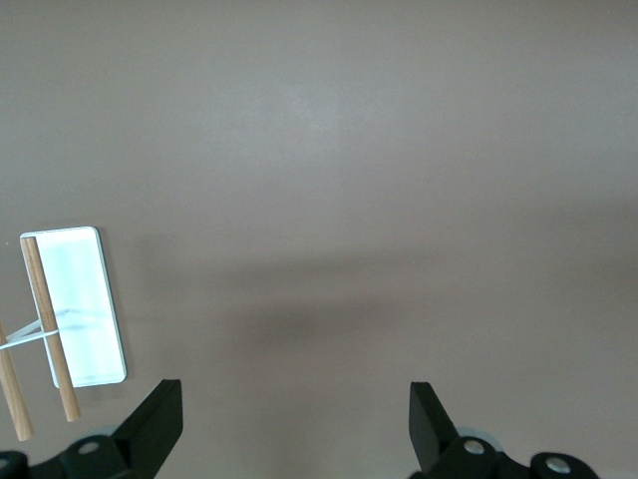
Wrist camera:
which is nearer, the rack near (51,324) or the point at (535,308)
rack near (51,324)

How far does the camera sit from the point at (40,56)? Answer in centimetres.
50.7

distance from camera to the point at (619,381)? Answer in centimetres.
61.7

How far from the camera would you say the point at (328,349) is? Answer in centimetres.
59.1

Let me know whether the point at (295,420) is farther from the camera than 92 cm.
No.

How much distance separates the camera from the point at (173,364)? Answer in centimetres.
58.6

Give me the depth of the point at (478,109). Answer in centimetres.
53.8

